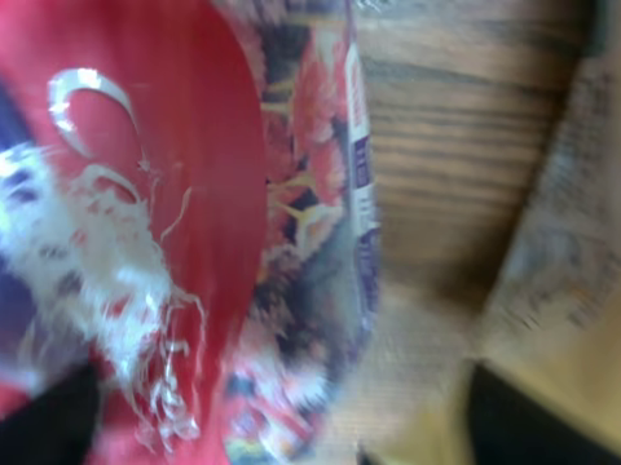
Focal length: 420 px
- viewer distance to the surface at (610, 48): 12.8 centimetres
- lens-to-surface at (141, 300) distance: 7.5 centimetres
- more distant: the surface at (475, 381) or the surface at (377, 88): The surface at (377, 88)
